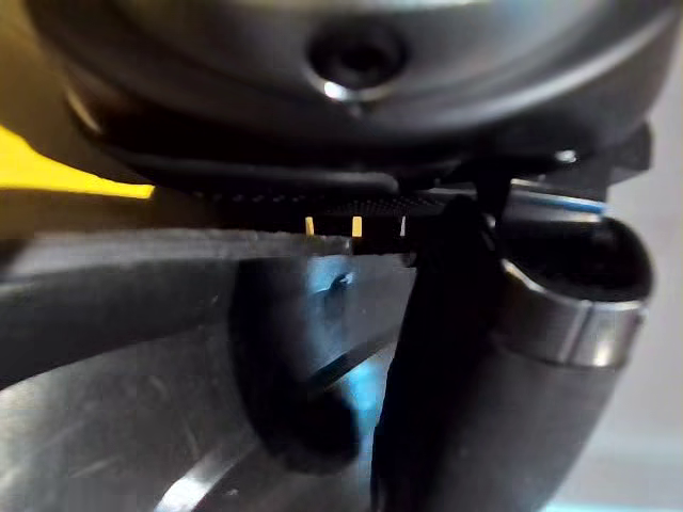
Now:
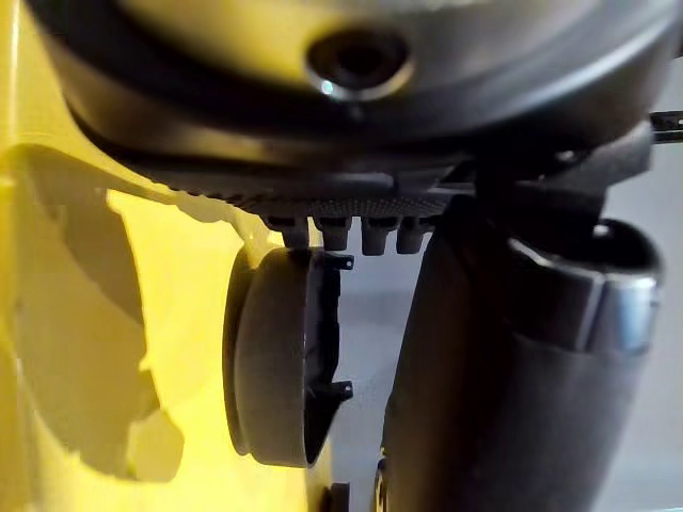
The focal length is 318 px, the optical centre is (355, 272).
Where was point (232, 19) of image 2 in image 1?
moved
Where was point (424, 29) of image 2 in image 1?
on the gripper
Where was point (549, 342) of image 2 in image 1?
on the gripper
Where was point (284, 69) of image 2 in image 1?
moved
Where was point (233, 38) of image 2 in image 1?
moved
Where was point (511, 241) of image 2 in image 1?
on the gripper
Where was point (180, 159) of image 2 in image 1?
on the gripper
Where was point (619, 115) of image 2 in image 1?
on the gripper
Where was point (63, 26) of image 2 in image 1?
on the gripper
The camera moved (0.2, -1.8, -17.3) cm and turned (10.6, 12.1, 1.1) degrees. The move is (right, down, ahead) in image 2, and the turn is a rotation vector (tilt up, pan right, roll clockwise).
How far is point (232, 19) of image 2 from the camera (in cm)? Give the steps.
Match in image 1: it moved, so can't triangulate
Depth ≈ 3.9 cm
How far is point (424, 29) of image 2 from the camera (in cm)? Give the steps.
Match in image 1: it moves with the camera, so can't triangulate
Depth ≈ 4.1 cm
